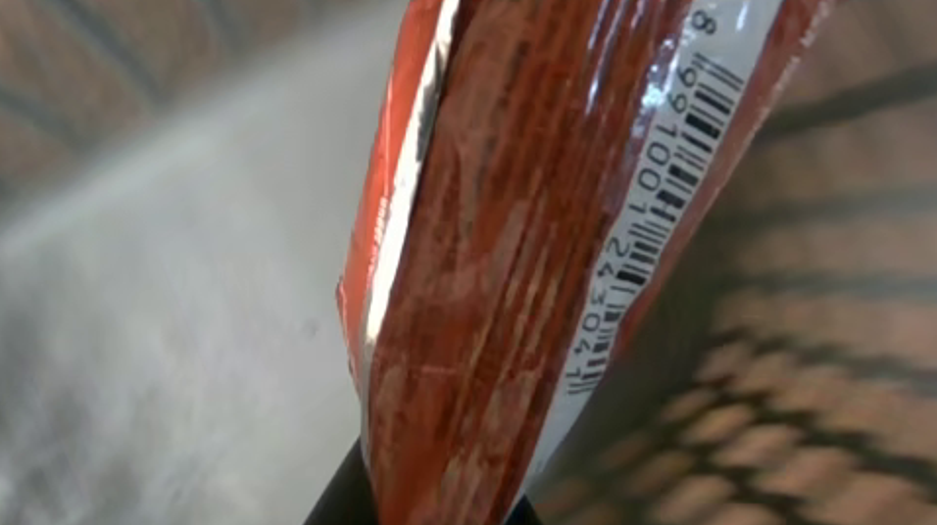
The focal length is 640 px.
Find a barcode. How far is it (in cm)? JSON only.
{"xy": [694, 114], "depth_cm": 6.3}
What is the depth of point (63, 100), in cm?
24.5
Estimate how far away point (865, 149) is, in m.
0.215
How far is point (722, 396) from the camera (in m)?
0.265
